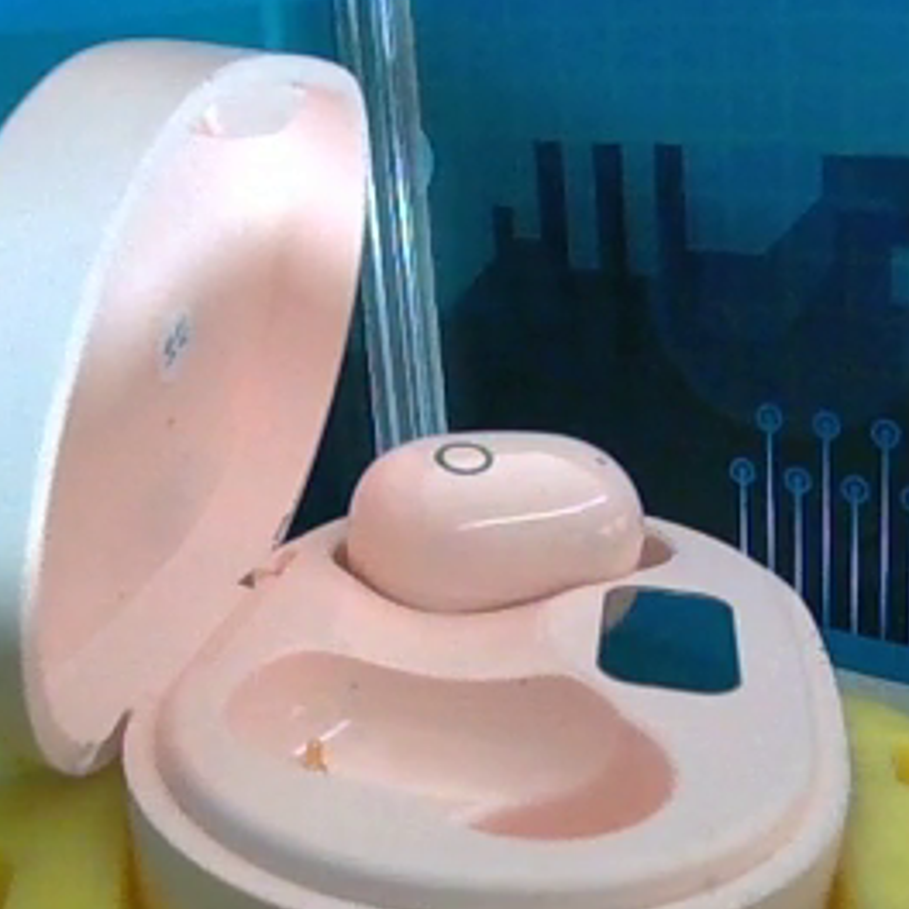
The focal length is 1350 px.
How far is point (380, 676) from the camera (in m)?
0.073
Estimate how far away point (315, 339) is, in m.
0.101
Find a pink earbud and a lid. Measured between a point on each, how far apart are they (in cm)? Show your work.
Pink earbud: pixel (466, 521), depth ≈ 8.4 cm
Lid: pixel (139, 294), depth ≈ 7.6 cm
Offset in the image plane ≈ 2.3 cm
Depth offset = 8.4 - 7.6 = 0.8 cm
Total distance = sqrt(offset in the image plane^2 + depth offset^2) = sqrt(2.3^2 + 0.8^2) = 2.4 cm
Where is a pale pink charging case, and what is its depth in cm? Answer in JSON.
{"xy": [483, 879], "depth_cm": 5.6}
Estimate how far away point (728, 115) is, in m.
0.797
